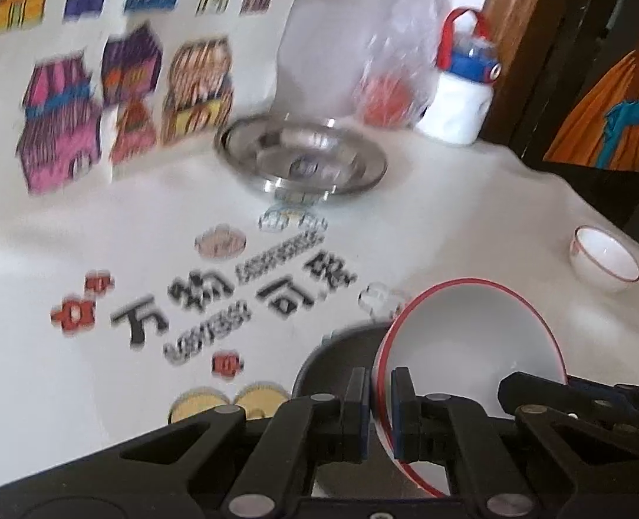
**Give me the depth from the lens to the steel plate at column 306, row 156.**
45.6 cm

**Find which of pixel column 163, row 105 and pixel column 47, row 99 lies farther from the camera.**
pixel column 163, row 105

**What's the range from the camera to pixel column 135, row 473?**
6.5 cm

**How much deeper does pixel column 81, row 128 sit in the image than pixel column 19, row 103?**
5.8 cm

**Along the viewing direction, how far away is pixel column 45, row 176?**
31.6 cm

